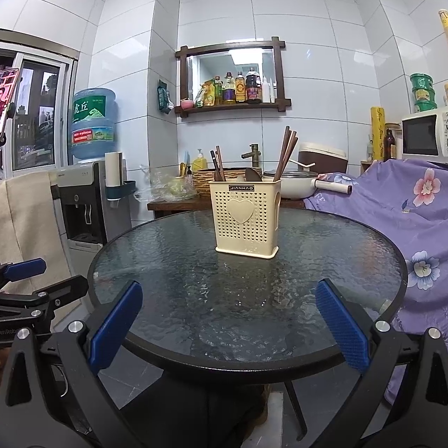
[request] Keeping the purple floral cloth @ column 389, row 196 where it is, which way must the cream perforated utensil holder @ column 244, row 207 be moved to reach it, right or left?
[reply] right
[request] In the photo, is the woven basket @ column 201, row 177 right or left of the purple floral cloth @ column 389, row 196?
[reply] left
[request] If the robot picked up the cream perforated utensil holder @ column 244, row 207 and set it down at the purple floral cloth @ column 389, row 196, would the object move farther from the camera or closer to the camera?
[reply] farther
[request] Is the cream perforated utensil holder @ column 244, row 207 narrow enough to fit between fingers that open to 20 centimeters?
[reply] yep
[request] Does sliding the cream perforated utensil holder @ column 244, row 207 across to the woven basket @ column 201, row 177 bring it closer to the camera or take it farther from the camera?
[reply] farther
